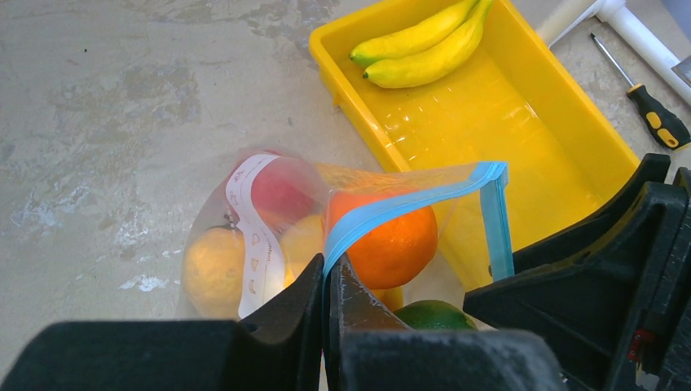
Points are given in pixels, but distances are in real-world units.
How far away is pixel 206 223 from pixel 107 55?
222 millimetres

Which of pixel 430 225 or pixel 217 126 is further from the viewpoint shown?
pixel 217 126

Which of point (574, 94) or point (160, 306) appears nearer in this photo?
point (160, 306)

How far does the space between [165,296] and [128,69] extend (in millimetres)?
249

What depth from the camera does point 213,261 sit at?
0.940 feet

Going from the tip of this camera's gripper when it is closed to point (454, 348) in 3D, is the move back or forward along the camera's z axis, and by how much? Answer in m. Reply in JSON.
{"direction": "back", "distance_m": 0.116}

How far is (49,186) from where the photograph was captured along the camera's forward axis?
0.334 m

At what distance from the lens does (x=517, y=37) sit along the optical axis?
413 mm

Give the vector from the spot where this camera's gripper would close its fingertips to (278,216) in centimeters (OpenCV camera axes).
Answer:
(-5.0, -1.0, 13.2)

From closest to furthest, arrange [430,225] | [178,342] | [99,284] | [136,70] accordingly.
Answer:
[178,342] → [430,225] → [99,284] → [136,70]

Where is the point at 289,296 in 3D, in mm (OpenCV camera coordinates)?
(-16, 26, 93)

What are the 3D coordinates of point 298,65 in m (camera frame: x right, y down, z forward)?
(-0.062, -0.158, 0.415)

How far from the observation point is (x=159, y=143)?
1.189 ft

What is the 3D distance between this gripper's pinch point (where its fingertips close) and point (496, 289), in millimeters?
107

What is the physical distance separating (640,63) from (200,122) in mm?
608

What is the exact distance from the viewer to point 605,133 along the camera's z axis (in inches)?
15.16

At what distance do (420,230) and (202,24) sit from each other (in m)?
0.373

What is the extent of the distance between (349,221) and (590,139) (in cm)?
39.0

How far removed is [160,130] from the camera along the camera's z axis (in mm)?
367

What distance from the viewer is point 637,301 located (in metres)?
0.141

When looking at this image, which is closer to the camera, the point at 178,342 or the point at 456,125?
the point at 178,342

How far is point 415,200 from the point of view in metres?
0.152

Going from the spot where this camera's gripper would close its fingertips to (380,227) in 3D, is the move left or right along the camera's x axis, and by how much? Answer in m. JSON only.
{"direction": "right", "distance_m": 0.024}

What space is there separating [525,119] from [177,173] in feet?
1.367

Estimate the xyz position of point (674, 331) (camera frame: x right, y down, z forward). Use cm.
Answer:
(12.8, 5.2, 13.7)

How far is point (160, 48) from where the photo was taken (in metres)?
0.392

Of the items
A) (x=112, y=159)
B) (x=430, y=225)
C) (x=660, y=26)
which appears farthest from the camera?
(x=660, y=26)
